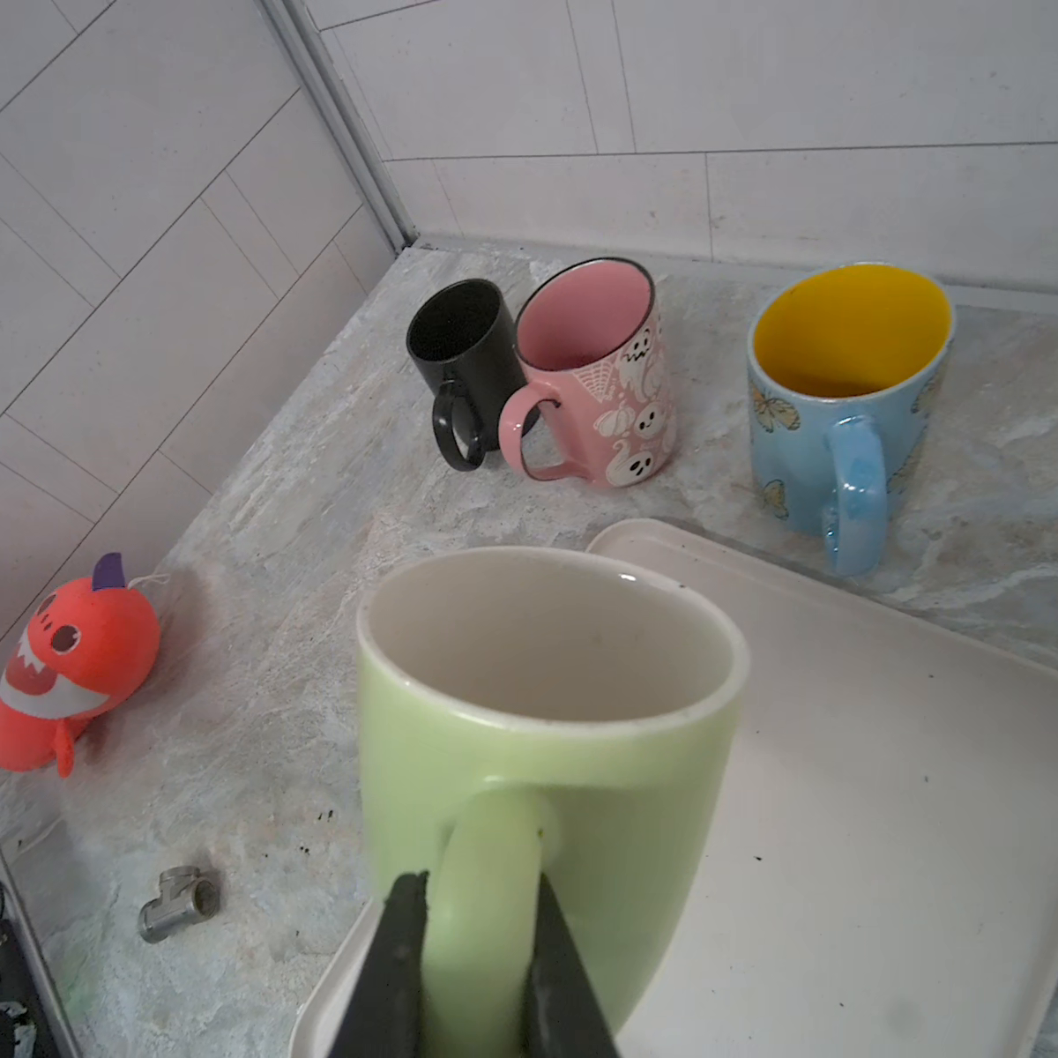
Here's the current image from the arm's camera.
Of the pair the beige tray @ (942, 778) and the pink mug @ (612, 385), the one farther out is the pink mug.
To grasp the blue mug @ (841, 403), the gripper must open about 83 millimeters.
In camera coordinates, the blue mug @ (841, 403) has a depth of 266 millimeters.
The camera sees the black mug @ (462, 359) at a depth of 422 millimeters.
